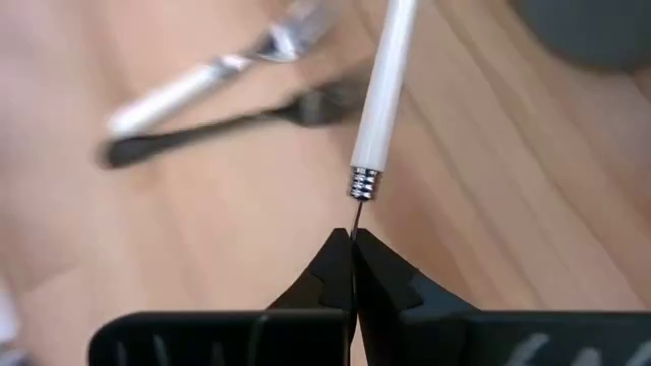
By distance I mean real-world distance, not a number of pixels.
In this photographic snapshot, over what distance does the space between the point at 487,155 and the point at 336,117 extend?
86 millimetres

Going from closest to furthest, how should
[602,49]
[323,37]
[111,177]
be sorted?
1. [602,49]
2. [323,37]
3. [111,177]

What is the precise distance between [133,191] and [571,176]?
26.3cm

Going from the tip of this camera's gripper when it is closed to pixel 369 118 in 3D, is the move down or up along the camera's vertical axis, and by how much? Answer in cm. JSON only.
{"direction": "up", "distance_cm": 3.8}

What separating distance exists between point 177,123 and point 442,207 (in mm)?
178

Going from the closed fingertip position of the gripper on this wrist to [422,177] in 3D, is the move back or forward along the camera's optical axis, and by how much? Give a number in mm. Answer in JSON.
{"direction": "forward", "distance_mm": 72}

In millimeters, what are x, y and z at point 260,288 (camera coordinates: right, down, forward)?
(-37, 62, 197)

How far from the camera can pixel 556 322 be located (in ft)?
0.110

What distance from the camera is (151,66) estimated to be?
0.234 meters

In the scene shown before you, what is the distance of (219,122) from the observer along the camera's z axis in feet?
0.707

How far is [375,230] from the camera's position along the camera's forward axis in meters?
0.184

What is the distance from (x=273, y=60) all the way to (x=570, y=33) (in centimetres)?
16.4

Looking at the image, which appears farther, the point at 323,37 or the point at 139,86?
the point at 139,86

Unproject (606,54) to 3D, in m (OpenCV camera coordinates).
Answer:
(0.140, -0.064, 0.161)

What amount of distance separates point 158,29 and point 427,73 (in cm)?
19.1

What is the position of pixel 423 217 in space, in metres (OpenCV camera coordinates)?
(0.055, 0.018, 0.179)

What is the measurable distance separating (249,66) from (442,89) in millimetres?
121

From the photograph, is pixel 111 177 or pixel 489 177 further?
pixel 111 177

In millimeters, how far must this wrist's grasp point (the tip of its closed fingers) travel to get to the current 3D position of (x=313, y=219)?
86

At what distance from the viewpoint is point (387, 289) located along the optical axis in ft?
0.217

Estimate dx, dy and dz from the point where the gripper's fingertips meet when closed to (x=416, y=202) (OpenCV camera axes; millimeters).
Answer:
(41, -9, 71)

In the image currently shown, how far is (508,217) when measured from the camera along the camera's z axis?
0.169 metres

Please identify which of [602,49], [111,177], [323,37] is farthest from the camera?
[111,177]

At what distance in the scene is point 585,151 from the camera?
0.163 metres

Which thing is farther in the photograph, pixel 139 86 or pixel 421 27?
pixel 139 86

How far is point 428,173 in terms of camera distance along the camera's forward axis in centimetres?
18.1

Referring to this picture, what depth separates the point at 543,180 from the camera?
167mm
